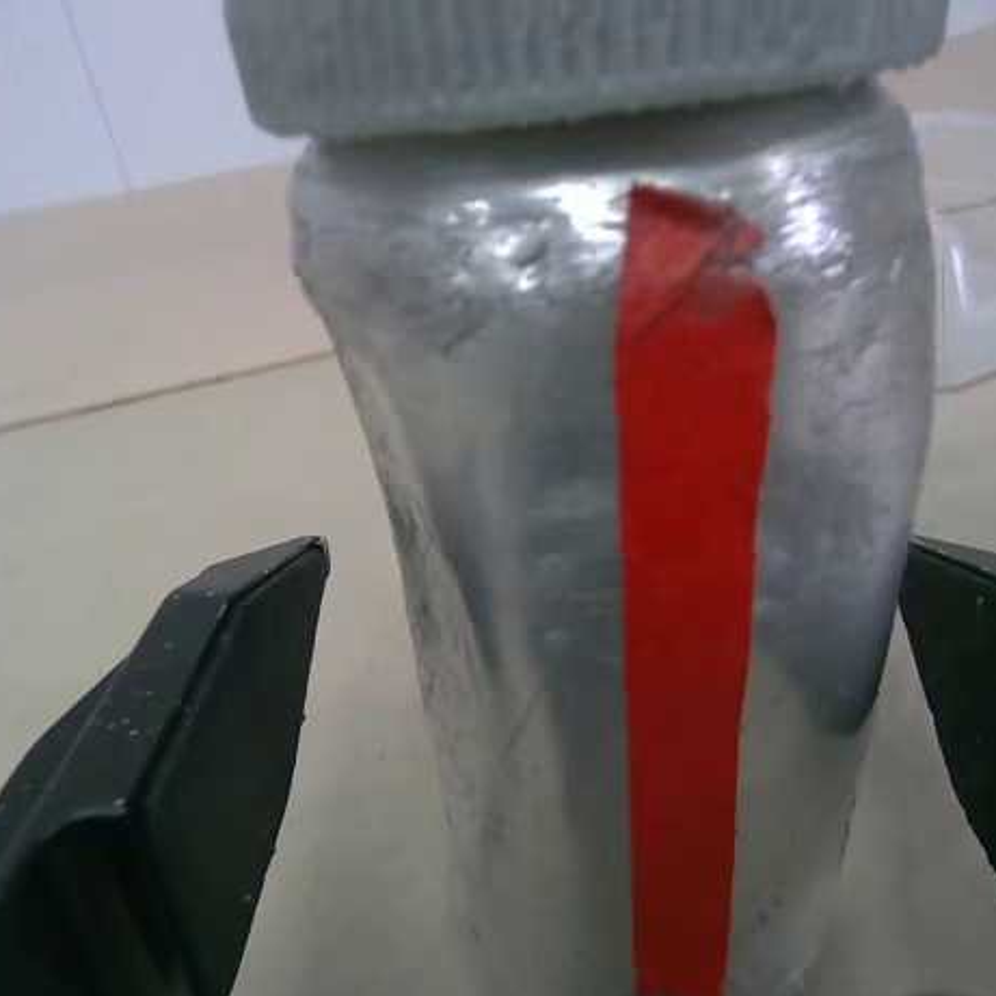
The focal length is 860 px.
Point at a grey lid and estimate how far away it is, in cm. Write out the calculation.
Position in the image: (327, 65)
Endpoints: (240, 69), (880, 69)
Apparent size = 880 - 240 = 640 px
Real size ≈ 4.2 cm
Depth = focal length * real size / apparent size = 860 * 4.2 / 640 = 5.6 cm
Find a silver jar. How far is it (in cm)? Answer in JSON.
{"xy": [456, 258], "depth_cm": 5.4}
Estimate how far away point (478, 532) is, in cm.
6.2
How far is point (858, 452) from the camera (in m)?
0.06
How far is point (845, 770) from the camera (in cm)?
7.8
